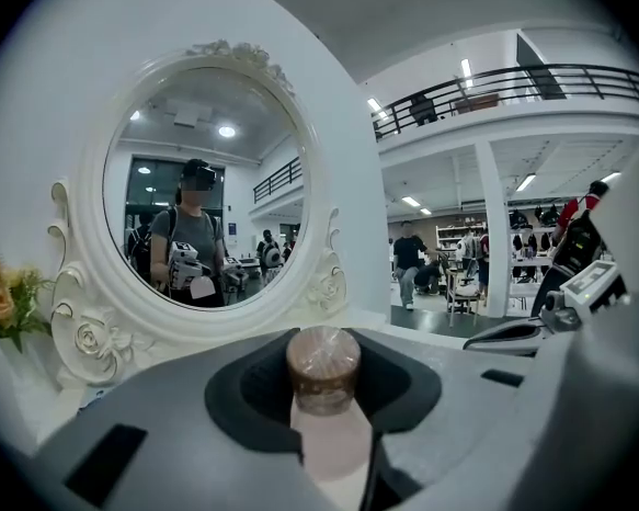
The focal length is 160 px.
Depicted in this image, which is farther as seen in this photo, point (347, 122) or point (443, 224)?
point (443, 224)

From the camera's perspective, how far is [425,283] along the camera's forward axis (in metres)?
3.490

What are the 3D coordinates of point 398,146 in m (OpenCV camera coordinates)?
(1.290, -1.762, 2.241)

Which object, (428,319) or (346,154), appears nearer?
(346,154)

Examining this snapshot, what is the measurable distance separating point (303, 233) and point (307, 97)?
1.439 ft

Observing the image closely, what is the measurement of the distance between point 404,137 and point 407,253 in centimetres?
191.1

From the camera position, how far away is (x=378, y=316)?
45.8cm

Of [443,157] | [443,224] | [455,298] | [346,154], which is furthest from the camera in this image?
[443,224]

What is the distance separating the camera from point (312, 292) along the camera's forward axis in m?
0.411

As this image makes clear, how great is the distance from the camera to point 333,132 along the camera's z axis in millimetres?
492

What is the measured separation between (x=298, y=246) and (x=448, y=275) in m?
2.256

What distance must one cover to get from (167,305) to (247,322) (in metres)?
0.143

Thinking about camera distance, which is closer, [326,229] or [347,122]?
[326,229]

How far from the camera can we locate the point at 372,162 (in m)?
0.738

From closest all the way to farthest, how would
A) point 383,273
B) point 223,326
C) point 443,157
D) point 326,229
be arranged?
point 223,326 < point 326,229 < point 383,273 < point 443,157

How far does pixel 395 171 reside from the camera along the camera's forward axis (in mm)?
2749

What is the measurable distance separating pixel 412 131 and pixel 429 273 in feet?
9.793

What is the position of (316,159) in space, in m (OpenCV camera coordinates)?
(-0.008, -0.267, 0.420)

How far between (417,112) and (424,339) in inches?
123.32

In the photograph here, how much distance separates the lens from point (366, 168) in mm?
682

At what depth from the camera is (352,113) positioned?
622 mm

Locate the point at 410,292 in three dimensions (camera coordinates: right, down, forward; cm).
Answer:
(153.1, 62.6, 256.9)

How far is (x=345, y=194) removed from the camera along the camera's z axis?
52.8cm
